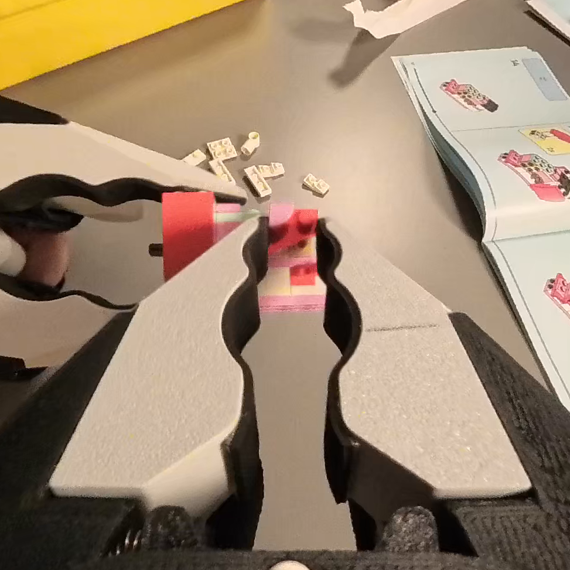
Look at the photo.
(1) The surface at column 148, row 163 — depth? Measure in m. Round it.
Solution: 0.16 meters
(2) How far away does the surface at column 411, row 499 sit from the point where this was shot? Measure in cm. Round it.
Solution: 7 centimeters
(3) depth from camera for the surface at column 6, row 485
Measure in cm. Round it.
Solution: 7 centimeters
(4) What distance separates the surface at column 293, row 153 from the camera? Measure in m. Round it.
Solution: 0.32 meters
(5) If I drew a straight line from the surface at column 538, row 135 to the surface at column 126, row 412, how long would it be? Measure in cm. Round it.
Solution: 34 centimeters
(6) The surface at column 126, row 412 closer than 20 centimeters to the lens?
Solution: yes
